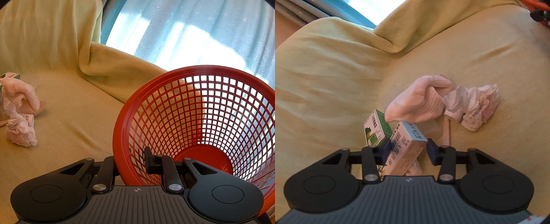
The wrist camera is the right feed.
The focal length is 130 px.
**Depth reading at the green box @ column 375, row 128? In centimeters, please. Roughly is fine.**
26cm

**Is the white box @ column 404, row 148 less than 30cm away from where the picture was taken?**
yep

**What depth does the camera see the surface at column 397, row 156 at? In centimeters, please. Roughly is fine.**
13cm

**Give the depth of the surface at column 494, row 166 relative to the camera. In centimeters, please. Roughly is fine.**
6cm

**What's the depth of the surface at column 321, row 135 in this frame? In centimeters, please. Roughly is fine.**
24cm

**What is the distance between the green box @ column 375, row 128 and the white box @ column 404, row 148, measured point to point? In centimeters, please. Roughly is fine.**
15cm

**How far away does the surface at column 453, row 69 sit from the point where this was shot? In centimeters, please. Roughly is fine.**
23cm

